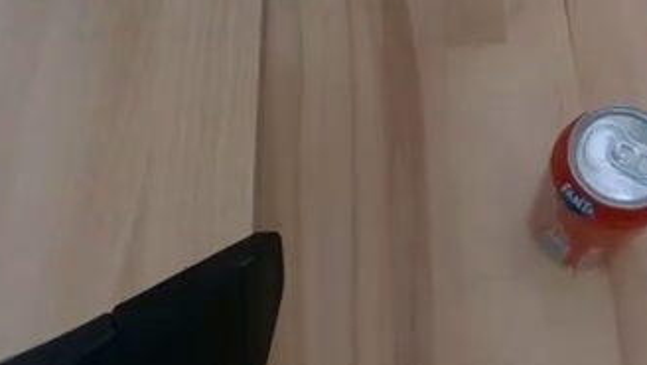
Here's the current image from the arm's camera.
What's the range from the camera to the red can at pixel (610,186)? Tell me briefly. -> Somewhere near 28.9 centimeters.
Could you estimate how far the surface at (144,135) is from the camera? Tell me briefly. -> It's 31.7 centimeters away.
At what distance from the camera does the surface at (480,145) appear? Tell me briefly. -> 43.5 centimeters.
Calculate the distance from the red can at pixel (610,186) to the surface at (480,145). Tell me briefly. -> About 15.1 centimeters apart.
